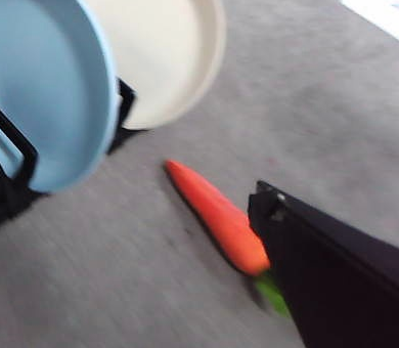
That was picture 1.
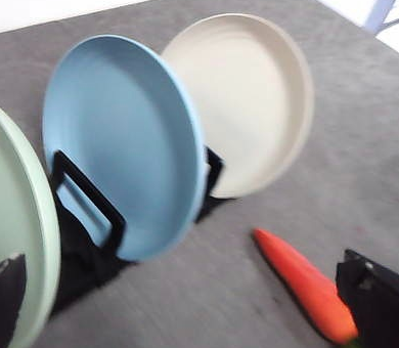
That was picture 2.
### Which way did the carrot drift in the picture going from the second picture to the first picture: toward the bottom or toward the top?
toward the top

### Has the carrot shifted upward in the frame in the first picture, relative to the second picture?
yes

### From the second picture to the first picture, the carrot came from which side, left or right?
right

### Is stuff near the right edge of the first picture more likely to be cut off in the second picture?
yes

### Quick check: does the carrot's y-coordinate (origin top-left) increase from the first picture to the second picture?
yes

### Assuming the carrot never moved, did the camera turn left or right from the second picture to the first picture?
right

